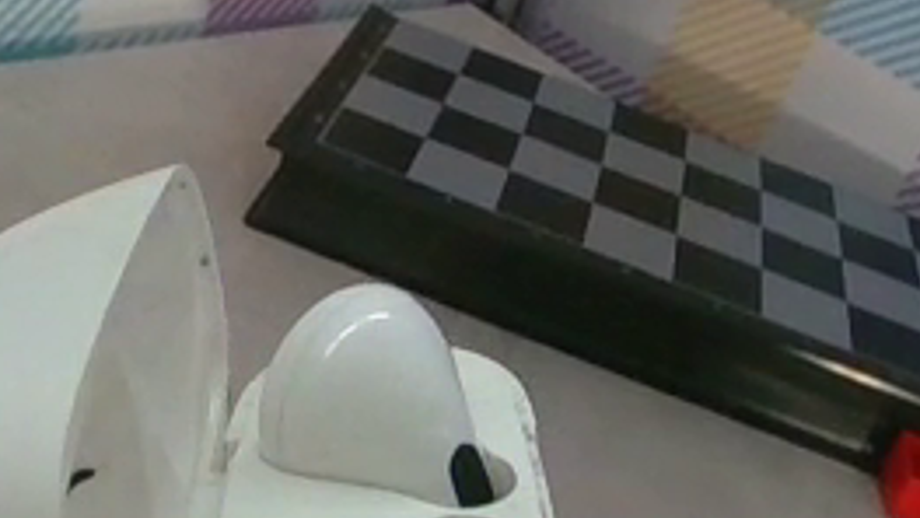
### Suppose the earbud at x=362, y=386 gets carried past the lid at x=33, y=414 to its far side. Would it go right or left across the image?
1. right
2. left
2

### Which direction, left or right from the camera's perspective, does the lid travel if someone pushes it directly toward the earbud at x=362, y=386?
1. right
2. left
1

